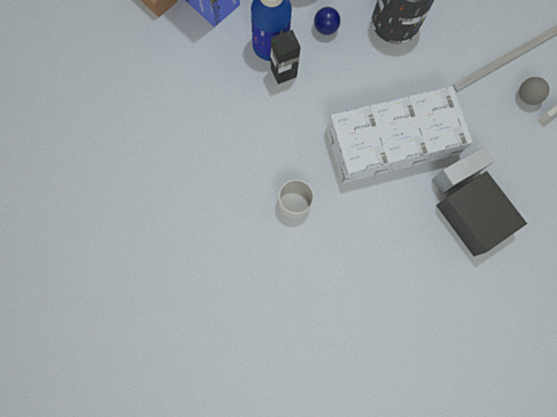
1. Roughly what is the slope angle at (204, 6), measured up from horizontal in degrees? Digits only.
90
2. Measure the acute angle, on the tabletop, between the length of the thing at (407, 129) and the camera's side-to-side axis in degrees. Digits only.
15
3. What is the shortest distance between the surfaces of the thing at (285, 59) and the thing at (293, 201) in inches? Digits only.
6
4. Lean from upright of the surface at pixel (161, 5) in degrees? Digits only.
0
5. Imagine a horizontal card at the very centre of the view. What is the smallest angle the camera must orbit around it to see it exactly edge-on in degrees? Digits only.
77
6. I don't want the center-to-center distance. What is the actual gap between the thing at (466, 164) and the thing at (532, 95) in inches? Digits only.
4
